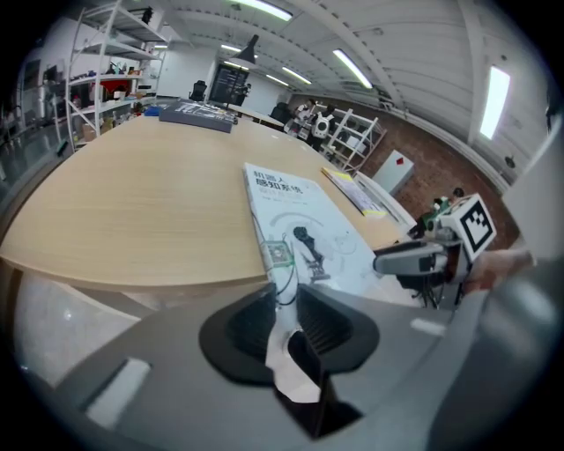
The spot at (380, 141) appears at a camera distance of two thousand seven hundred fifty-seven millimetres.
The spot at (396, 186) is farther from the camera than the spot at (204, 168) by one thousand nine hundred forty-four millimetres.
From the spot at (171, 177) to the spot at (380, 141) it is four thousand two hundred eighty-eight millimetres.
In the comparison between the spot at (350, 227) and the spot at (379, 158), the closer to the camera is the spot at (350, 227).
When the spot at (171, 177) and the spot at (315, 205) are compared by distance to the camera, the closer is the spot at (171, 177).
